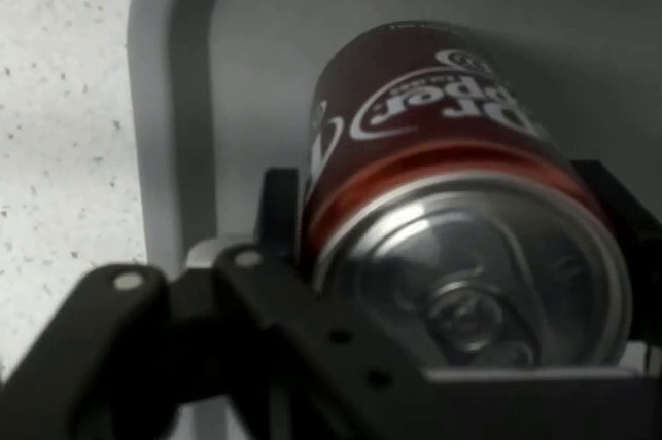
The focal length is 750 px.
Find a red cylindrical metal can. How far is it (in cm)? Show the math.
Position in the image: (455, 232)
Edge pixels: (307, 190), (593, 198)
Apparent size = sqrt((593 - 307)**2 + (198 - 190)**2) = 286 px
Physical size ~ 5.2 cm
Distance from the camera = focal length * physical size / apparent size = 750 * 5.2 / 286 = 13.6 cm
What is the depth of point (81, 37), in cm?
22.9
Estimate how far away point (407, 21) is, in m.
0.21
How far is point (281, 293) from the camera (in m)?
0.11
